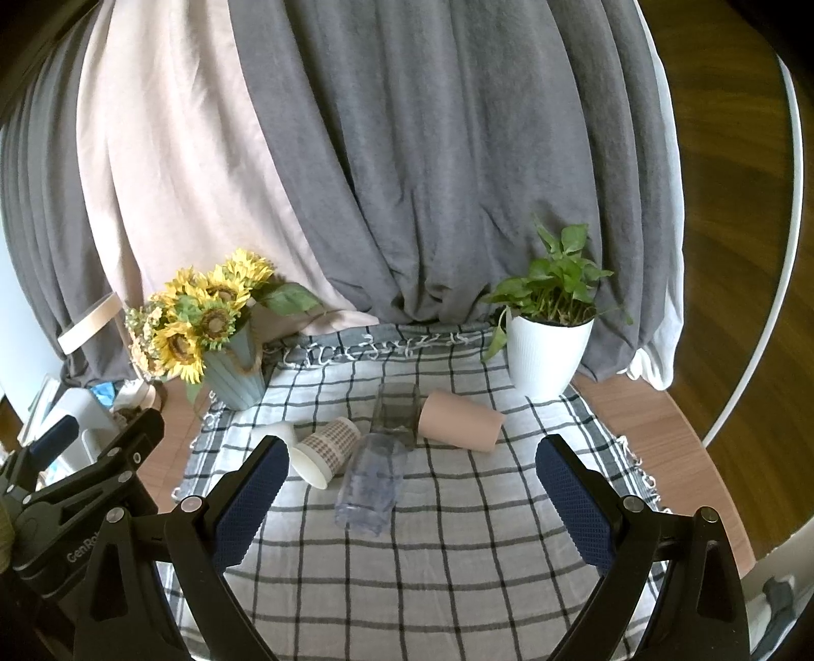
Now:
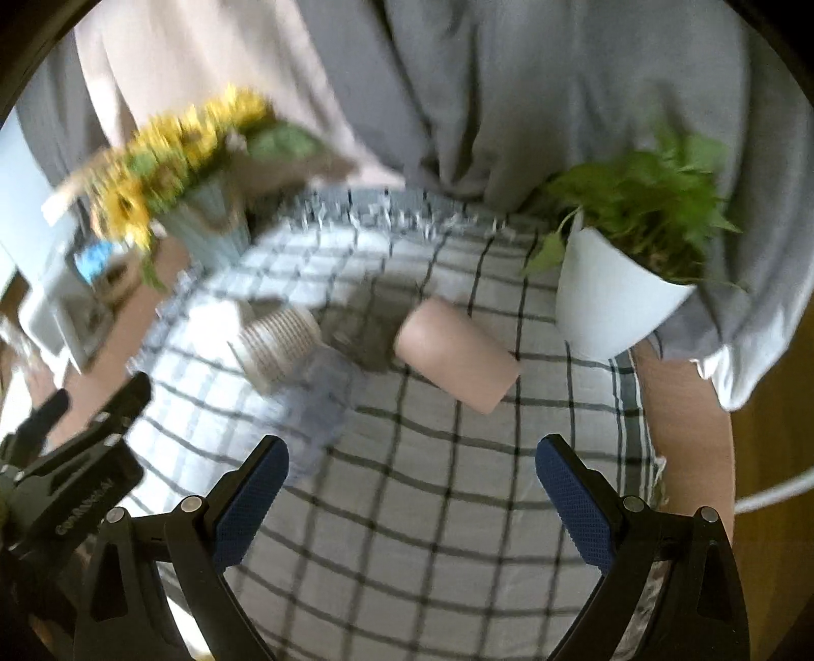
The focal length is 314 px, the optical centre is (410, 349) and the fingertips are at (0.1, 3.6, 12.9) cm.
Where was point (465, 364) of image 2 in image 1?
[466, 424]
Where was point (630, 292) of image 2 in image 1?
[555, 345]
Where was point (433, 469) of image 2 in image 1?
[470, 497]
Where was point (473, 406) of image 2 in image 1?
[480, 449]
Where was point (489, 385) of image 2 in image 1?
[486, 431]
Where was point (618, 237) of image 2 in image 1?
[536, 314]
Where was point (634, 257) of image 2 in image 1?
[550, 322]
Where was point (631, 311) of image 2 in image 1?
[561, 357]
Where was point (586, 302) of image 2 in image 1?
[530, 363]
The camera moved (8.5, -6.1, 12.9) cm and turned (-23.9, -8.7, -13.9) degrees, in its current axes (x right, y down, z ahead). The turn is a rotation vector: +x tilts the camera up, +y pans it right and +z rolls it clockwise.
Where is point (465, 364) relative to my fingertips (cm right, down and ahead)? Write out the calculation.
In image 1: (466, 424)
Lens distortion: small
Corrected for the turn = (466, 424) rotated by (23.9, 8.7, 13.9) degrees = (511, 310)
Parallax in y = 310 - 364 = -54 px
Pixels from centre = 310 - 349 = -39 px
Depth = (focal length × move down - pixels from centre × move ahead) / parallax = (314 × (-6.1) - (-39) × 12.9) / (-54) = (-1915.4 - (-503.1)) / (-54) = -1412.3 / (-54) = 26.2 cm
Right of the camera = (x - centre x) × depth / focal length = (465 - 410) × 26.2 / 314 = 4.6 cm
Down from the camera = (y - centre y) × depth / focal length = (364 - 349) × 26.2 / 314 = 1.3 cm
Offset = (right, down, depth) - fingertips = (4.6, 1.3, 26.2) - (0.1, 3.6, 12.9) = (4.5, -2.3, 13.3) cm
Between the fingers? no
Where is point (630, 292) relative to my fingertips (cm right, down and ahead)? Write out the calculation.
In image 1: (555, 345)
Lens distortion: too large to triangulate
Estimated depth ≈ 21.3 cm
Right of the camera ≈ 18.4 cm
Down from the camera ≈ -4.8 cm
Offset = (right, down, depth) - fingertips = (18.4, -4.8, 21.3) - (0.1, 3.6, 12.9) = (18.3, -8.4, 8.4) cm
Between the fingers? no
